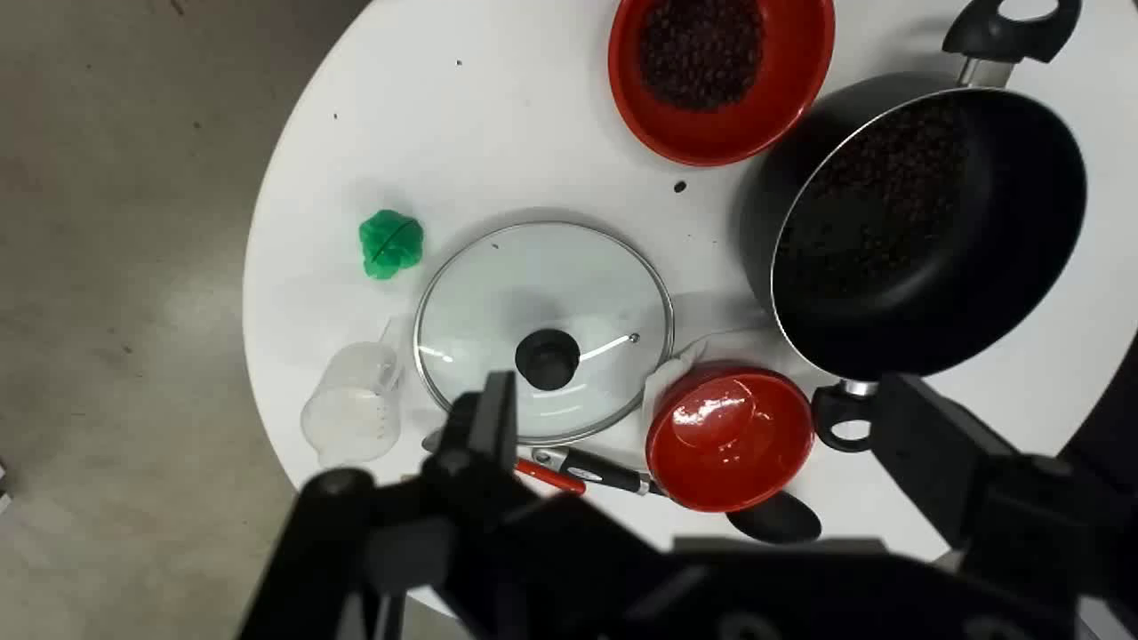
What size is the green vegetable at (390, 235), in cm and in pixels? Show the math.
Physical span ≈ 5.3 cm
Endpoints: (387, 210), (397, 273)
Span in the image = √((397 - 387)² + (273 - 210)²) = 64 px
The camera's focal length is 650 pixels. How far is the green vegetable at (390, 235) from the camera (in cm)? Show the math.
Depth = focal length · physical span / span in the image = 650 · 5.3 / 64 = 53.8 cm
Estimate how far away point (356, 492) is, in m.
0.104
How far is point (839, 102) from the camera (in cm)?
51.2
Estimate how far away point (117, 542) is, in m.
1.665
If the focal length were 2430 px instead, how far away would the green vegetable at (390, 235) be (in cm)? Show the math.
Depth = focal length · physical span / span in the image = 2430 · 5.3 / 64 = 201.2 cm
